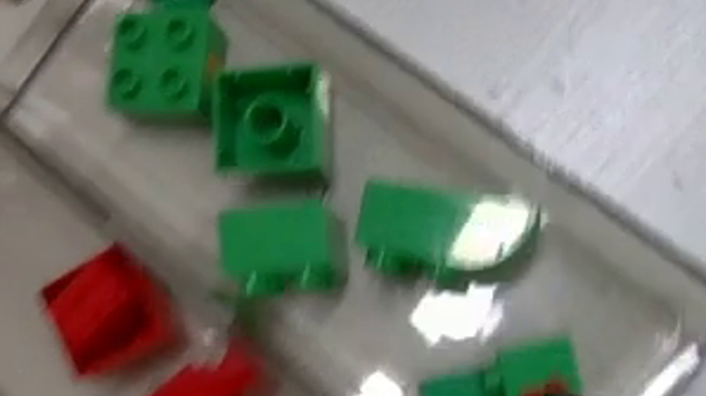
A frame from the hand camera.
If the photo were rotated 180 degrees, which side would the small red lego seen at x=107, y=309 end up on, left or right?
=> right
Looking from the bottom of the picture upward, is the green lego seen at x=167, y=50 seen earlier than the small red lego seen at x=107, y=309?
=> no
